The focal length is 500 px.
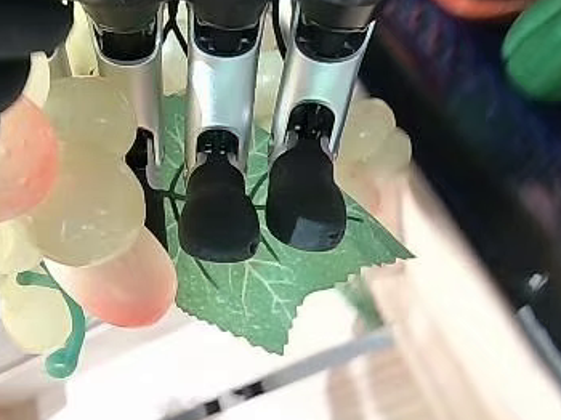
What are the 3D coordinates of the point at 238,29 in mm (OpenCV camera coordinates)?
(-10, -39, 117)

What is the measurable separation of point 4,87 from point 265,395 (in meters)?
0.30

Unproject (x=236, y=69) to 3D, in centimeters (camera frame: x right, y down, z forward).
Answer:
(-1.1, -3.3, 12.5)

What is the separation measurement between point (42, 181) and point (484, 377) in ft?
0.76

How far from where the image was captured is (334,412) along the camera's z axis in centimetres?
30.8

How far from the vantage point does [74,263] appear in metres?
0.09

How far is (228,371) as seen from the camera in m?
0.33

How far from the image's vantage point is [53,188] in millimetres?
92

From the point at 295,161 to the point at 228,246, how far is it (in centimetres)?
2.7

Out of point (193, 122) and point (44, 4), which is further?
point (193, 122)

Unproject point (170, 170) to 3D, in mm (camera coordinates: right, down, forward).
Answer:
(-32, -12, 149)

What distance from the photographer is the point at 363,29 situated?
11.9 cm

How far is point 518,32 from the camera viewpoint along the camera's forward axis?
35.5 cm

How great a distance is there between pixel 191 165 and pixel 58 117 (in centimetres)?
4.3

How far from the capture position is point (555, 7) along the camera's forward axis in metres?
0.34

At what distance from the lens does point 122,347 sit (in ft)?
1.16

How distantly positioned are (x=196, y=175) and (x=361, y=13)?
5.1 centimetres

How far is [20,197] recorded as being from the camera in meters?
0.08

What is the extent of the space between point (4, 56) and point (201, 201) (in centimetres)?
7.3
